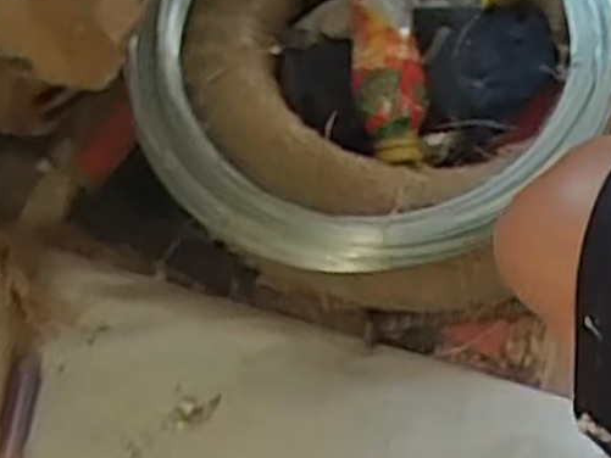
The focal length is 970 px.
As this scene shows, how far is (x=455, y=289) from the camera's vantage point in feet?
2.295

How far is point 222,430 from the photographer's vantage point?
69.9cm

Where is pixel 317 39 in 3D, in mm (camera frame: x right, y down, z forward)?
(11, -162, 826)

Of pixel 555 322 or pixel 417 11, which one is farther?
pixel 417 11

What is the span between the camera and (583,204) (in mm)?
466

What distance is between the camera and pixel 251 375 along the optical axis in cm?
70.7

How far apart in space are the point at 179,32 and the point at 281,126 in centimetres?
11.0

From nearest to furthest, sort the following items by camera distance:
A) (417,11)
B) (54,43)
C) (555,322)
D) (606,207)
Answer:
1. (606,207)
2. (555,322)
3. (54,43)
4. (417,11)

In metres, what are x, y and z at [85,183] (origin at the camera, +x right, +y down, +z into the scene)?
(-0.180, -0.038, 0.811)

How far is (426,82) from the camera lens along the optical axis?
77.5 centimetres

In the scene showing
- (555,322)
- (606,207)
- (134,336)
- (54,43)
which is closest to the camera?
(606,207)

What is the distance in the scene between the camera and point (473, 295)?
700mm

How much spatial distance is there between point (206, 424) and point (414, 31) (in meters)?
0.349

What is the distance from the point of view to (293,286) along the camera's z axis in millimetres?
753

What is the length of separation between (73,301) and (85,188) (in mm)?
105

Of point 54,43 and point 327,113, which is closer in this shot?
point 54,43

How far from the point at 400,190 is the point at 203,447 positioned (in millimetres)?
230

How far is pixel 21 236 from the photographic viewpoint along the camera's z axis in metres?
0.761

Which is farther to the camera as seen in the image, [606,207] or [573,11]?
[573,11]

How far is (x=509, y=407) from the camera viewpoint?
2.268 ft

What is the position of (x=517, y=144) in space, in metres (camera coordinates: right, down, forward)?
(0.163, -0.065, 0.735)

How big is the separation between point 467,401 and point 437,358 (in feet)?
0.161

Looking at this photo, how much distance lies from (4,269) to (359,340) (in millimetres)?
265
